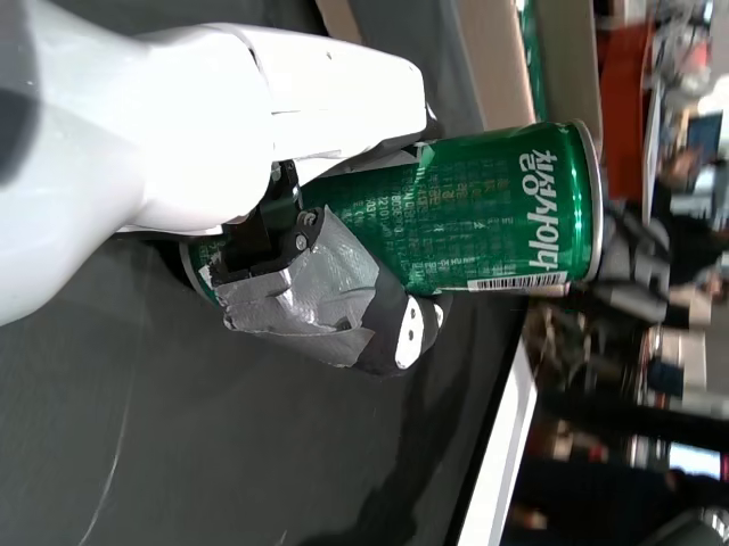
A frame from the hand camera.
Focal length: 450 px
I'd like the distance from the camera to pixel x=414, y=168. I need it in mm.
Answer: 178
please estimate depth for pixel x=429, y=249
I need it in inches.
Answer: 7.0
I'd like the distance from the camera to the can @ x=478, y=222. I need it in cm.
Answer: 17.1
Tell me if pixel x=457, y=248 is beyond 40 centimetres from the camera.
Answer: no
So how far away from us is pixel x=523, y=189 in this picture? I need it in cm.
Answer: 16.5
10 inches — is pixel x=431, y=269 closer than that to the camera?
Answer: yes
